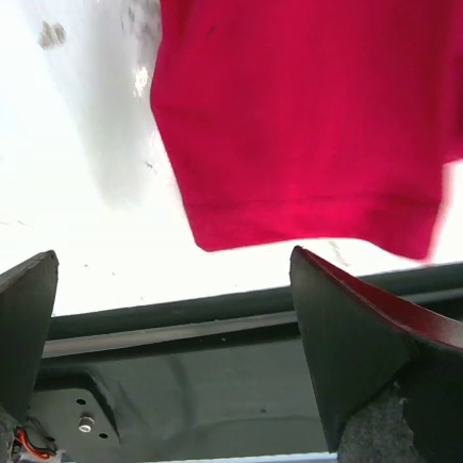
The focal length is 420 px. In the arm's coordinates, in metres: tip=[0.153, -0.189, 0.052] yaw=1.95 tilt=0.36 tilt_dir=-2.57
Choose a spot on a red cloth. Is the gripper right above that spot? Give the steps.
Red cloth: pixel (323, 79)
Going straight down, the gripper lands at: (179, 202)
Offset right in the picture ≈ 0.050 m
Offset up in the picture ≈ 0.058 m
Picture right, in the arm's axes = (cos(yaw), sin(yaw)) = (cos(1.95), sin(1.95)) = (-0.370, 0.929)
Picture up, in the arm's axes = (-sin(yaw), cos(yaw)) = (-0.929, -0.370)
Move = offset right * picture right + offset up * picture up = 0.050 * (-0.370, 0.929) + 0.058 * (-0.929, -0.370) = (-0.072, 0.025) m
New position = tip + move = (0.153, -0.189) + (-0.072, 0.025) = (0.081, -0.164) m
Distance to move = sqrt((-0.072)^2 + 0.025^2) = 0.076 m
Lined up (within 0.02 m)? 0.076 >= 0.02, so no
